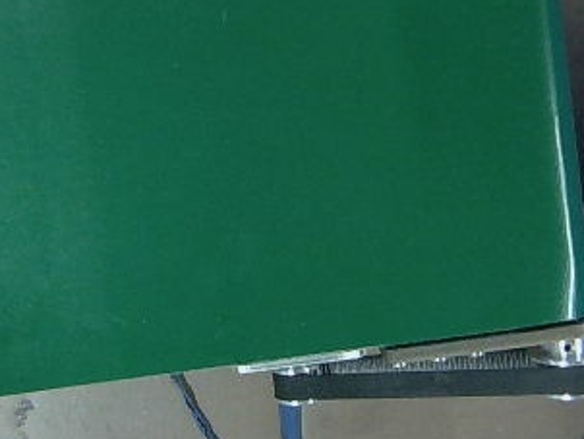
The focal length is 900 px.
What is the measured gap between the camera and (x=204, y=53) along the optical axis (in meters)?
0.318

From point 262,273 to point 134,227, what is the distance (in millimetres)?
49

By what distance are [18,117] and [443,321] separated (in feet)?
0.560

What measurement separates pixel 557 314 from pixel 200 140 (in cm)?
14.4

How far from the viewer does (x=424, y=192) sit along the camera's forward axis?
331 mm

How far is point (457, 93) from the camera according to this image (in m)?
0.327

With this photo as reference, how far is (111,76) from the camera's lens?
1.040ft

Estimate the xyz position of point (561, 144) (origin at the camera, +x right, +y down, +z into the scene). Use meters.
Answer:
(0.098, -0.028, 0.332)

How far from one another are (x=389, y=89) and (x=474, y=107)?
0.103ft

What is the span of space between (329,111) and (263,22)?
0.040m

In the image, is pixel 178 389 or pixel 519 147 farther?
pixel 178 389

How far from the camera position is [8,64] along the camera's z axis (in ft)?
1.030

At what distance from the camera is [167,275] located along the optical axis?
0.327m

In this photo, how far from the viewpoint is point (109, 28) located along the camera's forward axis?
12.37 inches

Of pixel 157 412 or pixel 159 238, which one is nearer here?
pixel 159 238

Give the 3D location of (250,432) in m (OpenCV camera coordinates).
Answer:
(-0.019, 0.094, 0.411)

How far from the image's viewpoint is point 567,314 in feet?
1.104

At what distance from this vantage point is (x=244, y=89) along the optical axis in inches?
12.63

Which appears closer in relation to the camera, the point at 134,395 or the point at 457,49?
the point at 457,49

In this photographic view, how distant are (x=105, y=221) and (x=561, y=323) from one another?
6.69 inches

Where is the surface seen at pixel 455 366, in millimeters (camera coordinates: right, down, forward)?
(60, 54, 345)
